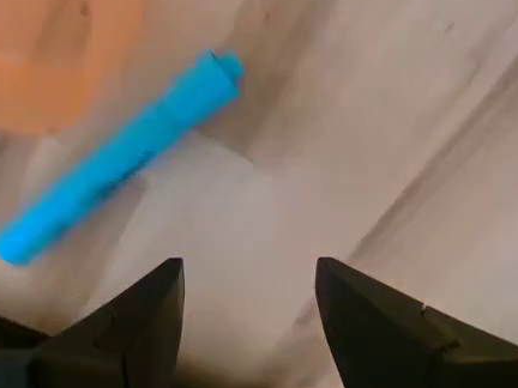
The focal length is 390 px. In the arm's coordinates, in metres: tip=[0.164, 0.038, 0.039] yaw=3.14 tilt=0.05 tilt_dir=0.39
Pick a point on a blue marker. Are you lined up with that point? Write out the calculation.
Blue marker: pixel (203, 89)
Going straight down, the gripper lands at: (249, 205)
Error right in the picture ≈ -0.017 m
Error up in the picture ≈ 0.048 m
Picture right, in the arm's axes = (cos(yaw), sin(yaw)) = (cos(3.14), sin(3.14)) = (-1.000, 0.002)
Picture up, in the arm's axes = (-sin(yaw), cos(yaw)) = (-0.002, -1.000)
Move = error right * picture right + error up * picture up = -0.017 * (-1.000, 0.002) + 0.048 * (-0.002, -1.000) = (0.017, -0.048) m
Goal = tip + move = (0.164, 0.038) + (0.017, -0.048) = (0.181, -0.010) m
Distance to move = sqrt(0.017^2 + (-0.048)^2) = 0.051 m
Lined up (within 0.02 m)? 0.051 >= 0.02, so no
